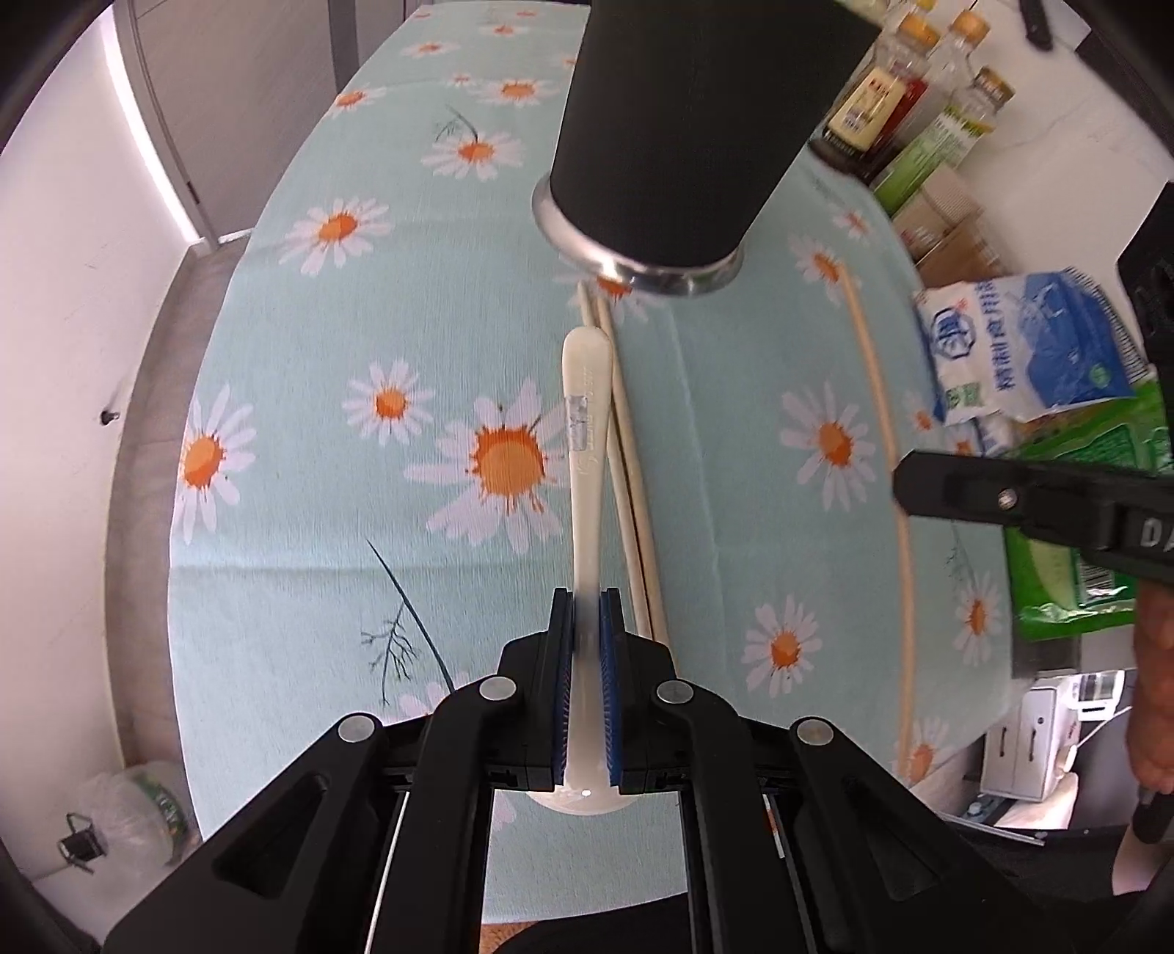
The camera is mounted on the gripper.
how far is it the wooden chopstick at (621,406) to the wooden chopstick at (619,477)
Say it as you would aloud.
thirty millimetres
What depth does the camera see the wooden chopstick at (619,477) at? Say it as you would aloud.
one hundred sixty-nine millimetres
